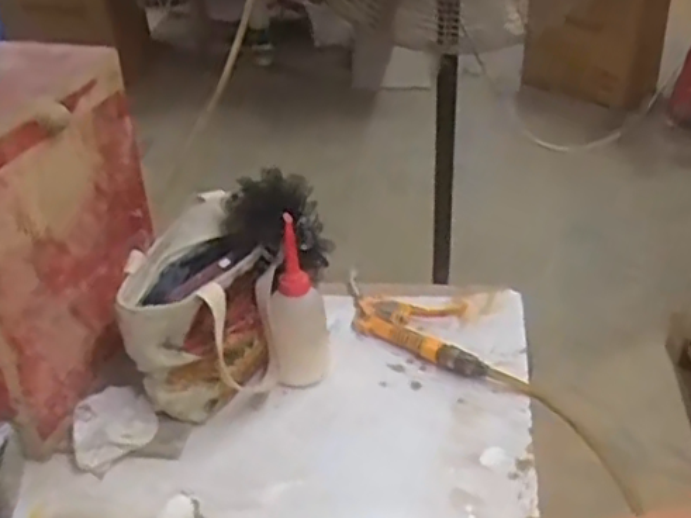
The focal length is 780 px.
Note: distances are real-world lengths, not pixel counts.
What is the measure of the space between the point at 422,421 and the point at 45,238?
0.380 m

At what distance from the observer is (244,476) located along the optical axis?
0.704 metres

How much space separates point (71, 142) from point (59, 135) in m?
0.023

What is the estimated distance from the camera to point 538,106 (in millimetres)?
2771

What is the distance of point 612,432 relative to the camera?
1604 millimetres

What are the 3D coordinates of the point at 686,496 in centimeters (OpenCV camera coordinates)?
(67.1, 46.7, 150.8)

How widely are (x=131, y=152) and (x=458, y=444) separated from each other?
1.415 ft

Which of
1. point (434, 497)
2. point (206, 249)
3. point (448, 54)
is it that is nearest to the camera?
point (434, 497)

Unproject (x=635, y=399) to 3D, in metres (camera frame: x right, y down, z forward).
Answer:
(0.684, 0.331, 1.814)

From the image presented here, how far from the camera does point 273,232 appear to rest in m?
0.815

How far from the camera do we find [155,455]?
72.3cm

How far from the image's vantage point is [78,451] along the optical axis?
73.0cm

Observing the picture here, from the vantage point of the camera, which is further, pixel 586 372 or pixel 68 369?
pixel 586 372

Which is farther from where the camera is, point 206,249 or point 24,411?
point 206,249

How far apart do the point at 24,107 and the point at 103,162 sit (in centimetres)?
11.7

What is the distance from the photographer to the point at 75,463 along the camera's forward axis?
72.7cm

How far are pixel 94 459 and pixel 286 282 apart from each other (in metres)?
0.236

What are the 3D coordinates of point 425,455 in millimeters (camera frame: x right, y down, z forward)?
(73, 180, 714)

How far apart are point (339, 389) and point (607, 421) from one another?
3.419ft

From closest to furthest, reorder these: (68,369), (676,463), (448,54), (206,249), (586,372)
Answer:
(68,369) < (206,249) < (448,54) < (676,463) < (586,372)

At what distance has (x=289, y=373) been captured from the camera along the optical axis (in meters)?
0.799

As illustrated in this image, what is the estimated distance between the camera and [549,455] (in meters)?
1.274

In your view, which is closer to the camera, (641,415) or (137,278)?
(137,278)
